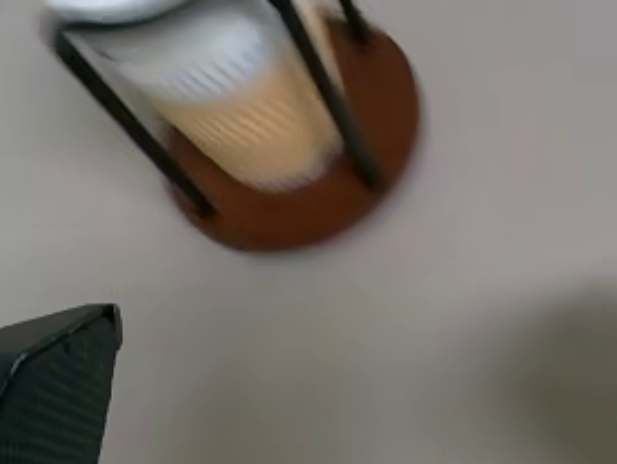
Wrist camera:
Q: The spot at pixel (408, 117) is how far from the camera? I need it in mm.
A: approx. 324 millimetres
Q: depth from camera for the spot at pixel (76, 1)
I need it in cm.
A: approx. 25.0 centimetres
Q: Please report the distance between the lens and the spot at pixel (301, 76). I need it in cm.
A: approx. 26.9 centimetres
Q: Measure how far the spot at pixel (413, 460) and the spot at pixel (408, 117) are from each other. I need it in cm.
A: approx. 12.4 centimetres
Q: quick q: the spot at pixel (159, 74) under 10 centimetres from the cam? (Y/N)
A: N
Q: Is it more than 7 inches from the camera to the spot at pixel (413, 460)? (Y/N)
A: Y
